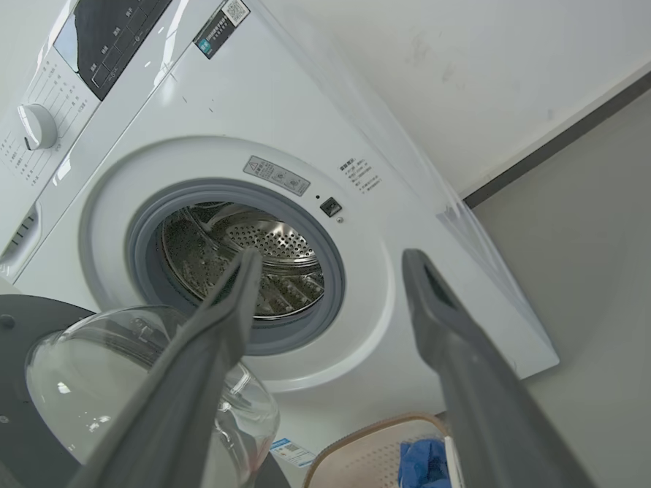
[request] How far is the spot at pixel [136, 182] from me, looking through this camera? Answer in a sentence.
[reply] I'd say 18.9 inches.
[request] Compute the depth of the spot at pixel [32, 138] in camera coordinates. Tell me briefly.
[reply] 17.2 inches from the camera.
[request] Determine whether the spot at pixel [222, 155] or the spot at pixel [172, 70] is closer to the camera. Answer in a sentence.
[reply] Pretty sure it's the spot at pixel [172, 70].
[request] Work out how far the spot at pixel [549, 207] is from the camera's viewpoint. Answer in a sentence.
[reply] That's 34.2 inches.
[request] If I'm looking through this camera, how far away is the spot at pixel [649, 459]? Tell me briefly.
[reply] 17.7 inches or so.
[request] What is the distance between the camera and the spot at pixel [94, 73]? Answer in a sentence.
[reply] The depth is 15.8 inches.
[request] Tell me how far it is between the spot at pixel [549, 207] and the spot at pixel [136, 182]. Tell me briefly.
[reply] Roughly 34.8 inches.
[request] Find the real distance, not the image one, between the spot at pixel [94, 73] and the spot at pixel [649, 459]. Answer in a sentence.
[reply] They're about 32.8 inches apart.
